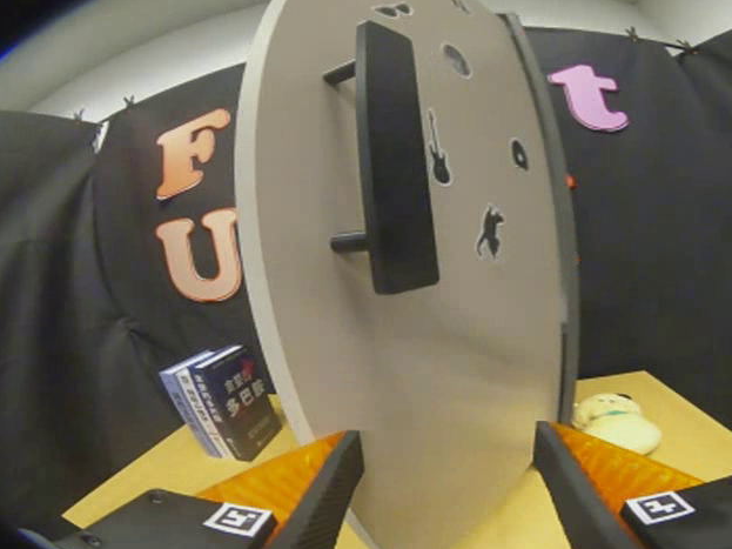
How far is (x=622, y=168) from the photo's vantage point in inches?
32.44

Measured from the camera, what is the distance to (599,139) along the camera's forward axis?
32.91 inches

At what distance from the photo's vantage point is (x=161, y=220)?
1.061 m

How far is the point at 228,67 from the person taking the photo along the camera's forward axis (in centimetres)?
107.9

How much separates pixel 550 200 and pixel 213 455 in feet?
2.664

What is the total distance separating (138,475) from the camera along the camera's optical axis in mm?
607

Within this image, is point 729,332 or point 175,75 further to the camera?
point 175,75

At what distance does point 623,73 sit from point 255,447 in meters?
1.469

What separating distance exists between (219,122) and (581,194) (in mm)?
1057

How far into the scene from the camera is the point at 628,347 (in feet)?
2.755

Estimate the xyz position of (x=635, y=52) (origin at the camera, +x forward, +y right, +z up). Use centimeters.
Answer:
(79.0, 77.8, 84.9)

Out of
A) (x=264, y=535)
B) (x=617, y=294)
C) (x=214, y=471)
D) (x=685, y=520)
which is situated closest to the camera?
(x=685, y=520)

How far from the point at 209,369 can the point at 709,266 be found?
4.055 ft

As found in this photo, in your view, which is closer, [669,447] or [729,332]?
[669,447]

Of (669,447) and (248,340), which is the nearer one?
(669,447)

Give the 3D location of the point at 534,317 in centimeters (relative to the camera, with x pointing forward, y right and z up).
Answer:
(35.9, 16.8, -4.9)

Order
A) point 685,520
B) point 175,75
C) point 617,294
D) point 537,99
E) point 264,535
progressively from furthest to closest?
point 175,75, point 617,294, point 537,99, point 264,535, point 685,520

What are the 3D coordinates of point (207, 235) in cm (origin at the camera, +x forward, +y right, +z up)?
(100.7, -44.5, 12.8)

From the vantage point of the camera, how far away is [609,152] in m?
0.831

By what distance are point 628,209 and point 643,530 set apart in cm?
102.4

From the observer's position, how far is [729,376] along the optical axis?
0.700 metres

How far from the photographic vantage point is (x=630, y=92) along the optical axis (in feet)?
2.627

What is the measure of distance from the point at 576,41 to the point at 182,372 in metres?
1.403
